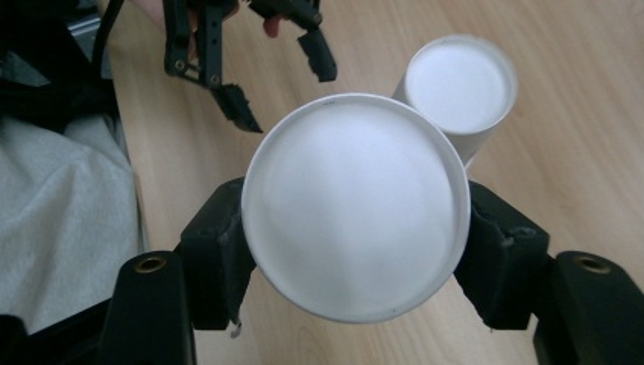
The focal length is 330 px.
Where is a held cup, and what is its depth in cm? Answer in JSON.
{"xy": [357, 199], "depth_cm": 8.0}
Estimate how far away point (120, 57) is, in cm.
38.9
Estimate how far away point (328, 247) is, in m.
0.079
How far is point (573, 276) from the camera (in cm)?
6.2
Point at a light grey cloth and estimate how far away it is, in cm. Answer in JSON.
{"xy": [61, 221], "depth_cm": 30.1}
